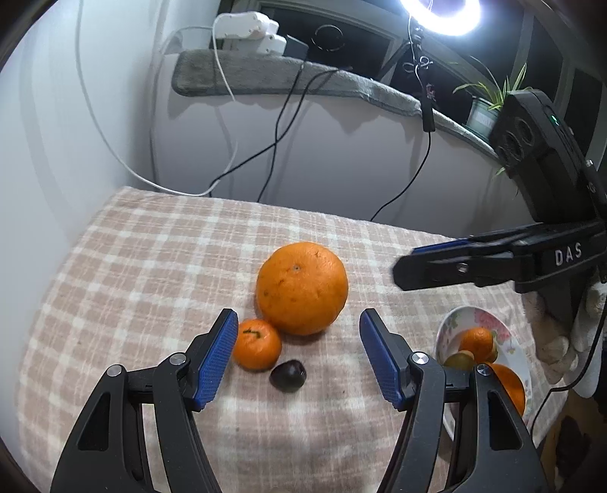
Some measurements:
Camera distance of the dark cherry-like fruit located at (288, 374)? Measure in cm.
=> Depth: 14.3 centimeters.
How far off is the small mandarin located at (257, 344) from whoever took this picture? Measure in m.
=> Maybe 0.145 meters.
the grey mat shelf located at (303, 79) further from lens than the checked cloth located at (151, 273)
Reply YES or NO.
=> YES.
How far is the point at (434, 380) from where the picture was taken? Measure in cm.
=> 6.1 centimeters or so.
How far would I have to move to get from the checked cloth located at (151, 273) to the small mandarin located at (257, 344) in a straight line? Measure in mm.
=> Estimated: 126 millimeters.
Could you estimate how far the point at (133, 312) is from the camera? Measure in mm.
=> 156 millimeters from the camera.
